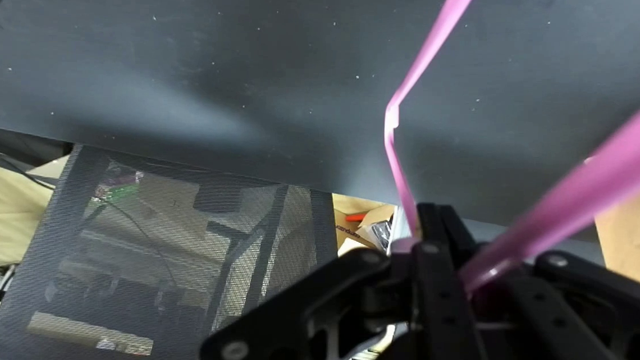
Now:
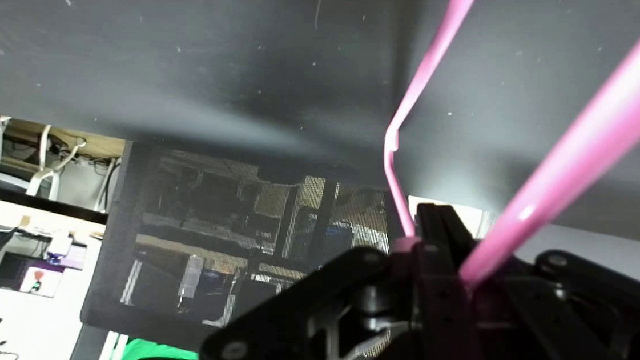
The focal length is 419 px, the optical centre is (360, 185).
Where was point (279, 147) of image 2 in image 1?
[223, 134]
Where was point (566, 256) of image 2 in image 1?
on the gripper
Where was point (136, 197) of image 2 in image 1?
[66, 220]
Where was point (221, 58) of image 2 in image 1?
[188, 26]
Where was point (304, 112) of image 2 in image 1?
[248, 86]
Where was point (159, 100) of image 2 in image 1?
[123, 81]
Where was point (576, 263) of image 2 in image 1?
on the gripper
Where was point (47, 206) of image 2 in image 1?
out of view
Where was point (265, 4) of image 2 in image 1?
out of view
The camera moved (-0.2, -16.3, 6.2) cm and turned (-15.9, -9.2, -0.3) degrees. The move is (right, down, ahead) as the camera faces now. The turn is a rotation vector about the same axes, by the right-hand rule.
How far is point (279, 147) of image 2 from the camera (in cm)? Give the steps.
Same point in image 1: (223, 134)
Lens distortion: small
With the camera's turn undone = (223, 134) rotated by (15.9, 9.2, 0.3) degrees = (288, 12)
Disparity in y = 12 − 147 = -135 px
Pixels from centre = 12 − 185 = -173 px
Depth = (focal length × move down − pixels from centre × move ahead) / disparity = (419 × (-16.3) − (-173) × 6.2) / (-135) = (-6829.7 − (-1072.6)) / (-135) = -5757.1 / (-135) = 42.6 cm
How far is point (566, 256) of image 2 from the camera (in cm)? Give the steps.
Same point in image 1: it moves with the camera, so can't triangulate
Depth ≈ 12.2 cm
